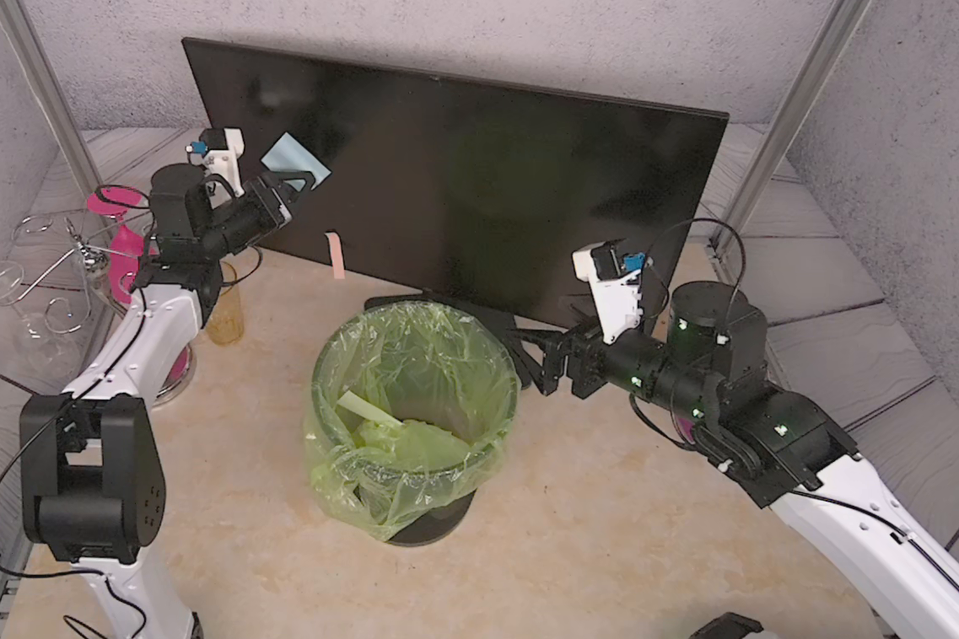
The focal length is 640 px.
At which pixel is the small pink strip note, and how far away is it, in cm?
(337, 260), 93.1 cm
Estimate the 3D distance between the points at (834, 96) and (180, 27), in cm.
98.9
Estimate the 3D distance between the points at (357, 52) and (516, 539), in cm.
74.7
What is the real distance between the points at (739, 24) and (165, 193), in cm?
85.3
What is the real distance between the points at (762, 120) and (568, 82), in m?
0.349
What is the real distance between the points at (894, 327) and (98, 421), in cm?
97.7
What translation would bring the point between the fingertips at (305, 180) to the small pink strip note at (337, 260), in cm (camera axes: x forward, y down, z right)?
8.1, 10.2, 3.7
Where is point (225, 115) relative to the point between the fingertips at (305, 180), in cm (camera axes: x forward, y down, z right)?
-0.5, -8.6, -10.6
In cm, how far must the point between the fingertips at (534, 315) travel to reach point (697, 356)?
20.0
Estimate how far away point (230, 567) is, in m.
0.853
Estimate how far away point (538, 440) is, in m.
0.967
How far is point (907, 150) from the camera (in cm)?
83.0
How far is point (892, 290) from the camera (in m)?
0.861
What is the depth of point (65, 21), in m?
0.937
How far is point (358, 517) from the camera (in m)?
0.701
